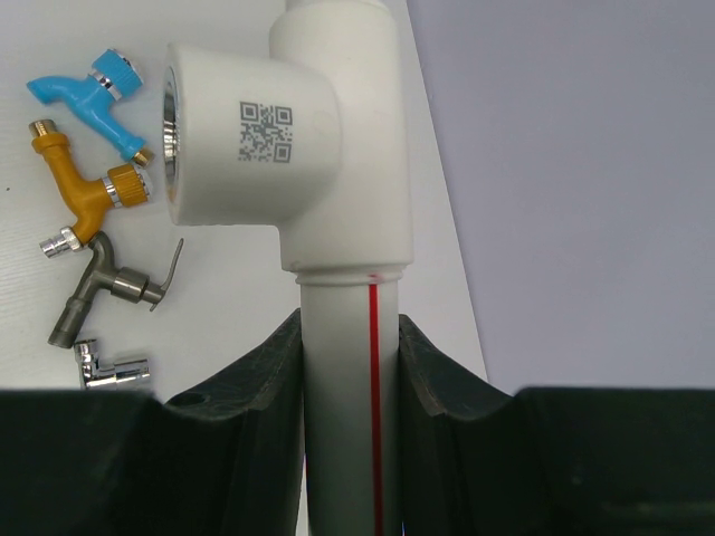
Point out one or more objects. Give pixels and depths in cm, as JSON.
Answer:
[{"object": "QR code", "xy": [267, 133], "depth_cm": 8.5}, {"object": "white pipe", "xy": [336, 391], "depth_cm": 10.8}]

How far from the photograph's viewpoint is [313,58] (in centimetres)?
9.5

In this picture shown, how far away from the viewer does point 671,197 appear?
439 millimetres

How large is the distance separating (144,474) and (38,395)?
1.1 cm

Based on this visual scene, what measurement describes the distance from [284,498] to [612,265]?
20.77 inches

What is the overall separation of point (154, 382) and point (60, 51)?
321mm

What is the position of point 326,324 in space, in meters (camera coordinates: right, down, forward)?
(-0.008, 0.014, 0.108)

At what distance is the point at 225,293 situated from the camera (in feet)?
1.564

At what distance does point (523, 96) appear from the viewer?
21.22 inches

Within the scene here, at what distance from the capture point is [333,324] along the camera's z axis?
107 mm

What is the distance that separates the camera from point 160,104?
44.1 centimetres

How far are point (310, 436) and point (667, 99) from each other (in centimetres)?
48.2

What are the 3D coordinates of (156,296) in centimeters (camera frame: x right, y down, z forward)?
(-19.2, 2.8, 41.4)

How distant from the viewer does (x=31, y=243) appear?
1.248ft

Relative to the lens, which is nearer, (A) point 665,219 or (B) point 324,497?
(B) point 324,497

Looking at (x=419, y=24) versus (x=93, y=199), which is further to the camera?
(x=419, y=24)

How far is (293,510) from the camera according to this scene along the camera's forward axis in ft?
0.313
